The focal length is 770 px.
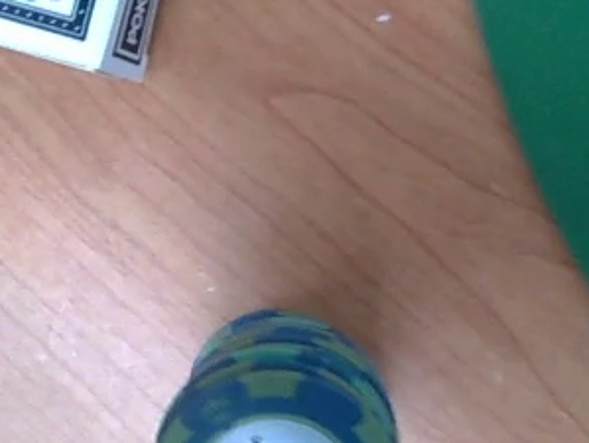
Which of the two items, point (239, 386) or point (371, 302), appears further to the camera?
point (371, 302)

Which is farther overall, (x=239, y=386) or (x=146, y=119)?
(x=146, y=119)

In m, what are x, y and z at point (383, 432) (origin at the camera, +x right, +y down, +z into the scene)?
(0.014, 0.033, 0.120)

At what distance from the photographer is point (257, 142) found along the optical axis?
0.561ft

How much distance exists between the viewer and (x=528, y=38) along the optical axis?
16.3 centimetres

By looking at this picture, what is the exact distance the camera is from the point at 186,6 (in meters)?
0.17

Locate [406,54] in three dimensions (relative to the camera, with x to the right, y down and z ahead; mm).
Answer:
(25, -37, 167)

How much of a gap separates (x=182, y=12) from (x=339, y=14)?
0.04 meters

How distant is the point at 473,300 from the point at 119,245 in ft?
0.26

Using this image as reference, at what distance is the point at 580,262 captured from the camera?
166 mm

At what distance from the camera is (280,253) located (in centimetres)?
17.2

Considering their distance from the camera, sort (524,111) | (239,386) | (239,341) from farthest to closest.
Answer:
1. (524,111)
2. (239,341)
3. (239,386)

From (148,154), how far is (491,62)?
0.256ft

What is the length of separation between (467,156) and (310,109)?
3.6cm

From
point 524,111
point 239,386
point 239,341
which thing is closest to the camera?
point 239,386

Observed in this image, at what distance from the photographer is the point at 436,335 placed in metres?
0.17

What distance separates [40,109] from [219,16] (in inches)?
1.79

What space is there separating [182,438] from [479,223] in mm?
82

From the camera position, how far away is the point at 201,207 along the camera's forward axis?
17.3 cm

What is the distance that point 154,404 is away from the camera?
17.7 cm

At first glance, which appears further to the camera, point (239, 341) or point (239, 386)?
point (239, 341)

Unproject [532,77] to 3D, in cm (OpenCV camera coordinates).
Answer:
(5.1, -3.1, 16.3)

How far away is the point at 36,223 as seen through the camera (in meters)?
0.18
